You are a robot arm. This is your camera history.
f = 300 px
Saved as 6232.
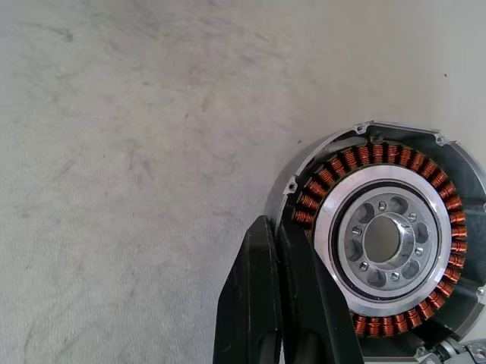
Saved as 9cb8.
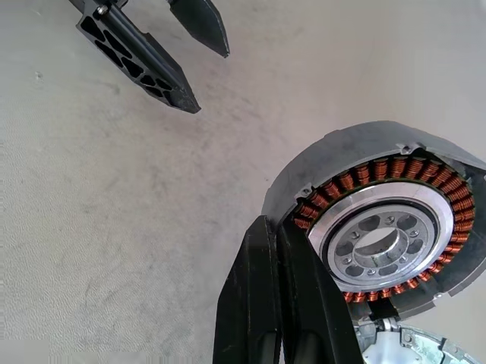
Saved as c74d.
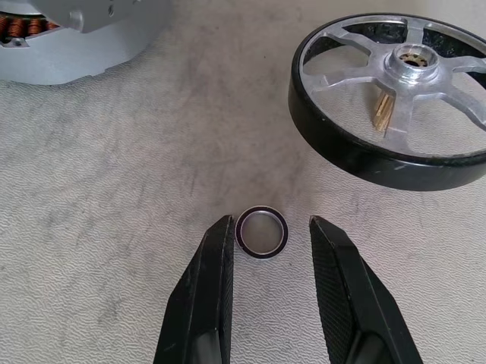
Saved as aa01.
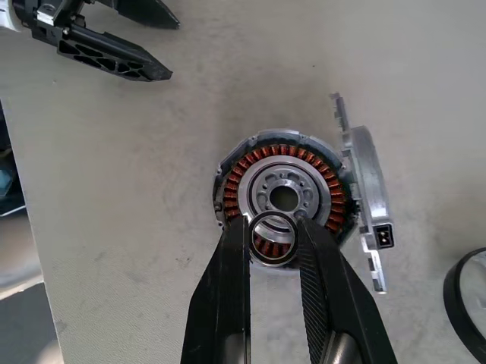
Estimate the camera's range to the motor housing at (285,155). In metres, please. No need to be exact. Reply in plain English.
Estimated at 0.19 m.
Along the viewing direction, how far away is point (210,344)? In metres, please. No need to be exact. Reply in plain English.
0.06 m from the camera.
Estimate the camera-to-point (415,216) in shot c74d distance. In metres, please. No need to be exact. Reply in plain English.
Somewhere near 0.13 m.
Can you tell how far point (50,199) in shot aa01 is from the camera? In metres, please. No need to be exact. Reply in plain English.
It's about 0.21 m away.
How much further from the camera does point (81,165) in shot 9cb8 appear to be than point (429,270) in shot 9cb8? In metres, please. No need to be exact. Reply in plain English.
Just about 0.08 m.
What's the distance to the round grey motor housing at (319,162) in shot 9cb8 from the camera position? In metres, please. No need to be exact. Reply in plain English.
Approximately 0.09 m.
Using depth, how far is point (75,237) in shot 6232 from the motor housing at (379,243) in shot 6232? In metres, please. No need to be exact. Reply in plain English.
They're about 0.12 m apart.
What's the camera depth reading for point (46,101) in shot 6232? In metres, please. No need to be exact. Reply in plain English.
It's roughly 0.12 m from the lens.
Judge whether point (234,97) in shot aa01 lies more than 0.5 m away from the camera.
No.
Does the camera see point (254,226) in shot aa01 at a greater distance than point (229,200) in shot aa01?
No.
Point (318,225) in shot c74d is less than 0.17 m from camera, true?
Yes.
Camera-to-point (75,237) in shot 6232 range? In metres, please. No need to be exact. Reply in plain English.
The camera is 0.11 m from point (75,237) in shot 6232.
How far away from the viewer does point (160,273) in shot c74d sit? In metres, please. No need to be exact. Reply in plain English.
0.11 m or so.
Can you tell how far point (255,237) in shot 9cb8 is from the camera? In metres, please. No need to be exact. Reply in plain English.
Depth: 0.08 m.
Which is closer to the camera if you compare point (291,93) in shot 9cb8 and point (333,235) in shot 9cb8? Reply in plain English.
It looks like point (333,235) in shot 9cb8 is nearer.
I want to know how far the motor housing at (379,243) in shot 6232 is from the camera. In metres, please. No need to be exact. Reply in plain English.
0.11 m or so.
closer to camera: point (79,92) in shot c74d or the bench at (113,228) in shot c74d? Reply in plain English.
That would be the bench at (113,228) in shot c74d.
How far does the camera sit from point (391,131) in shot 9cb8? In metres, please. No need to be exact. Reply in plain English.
0.09 m from the camera.
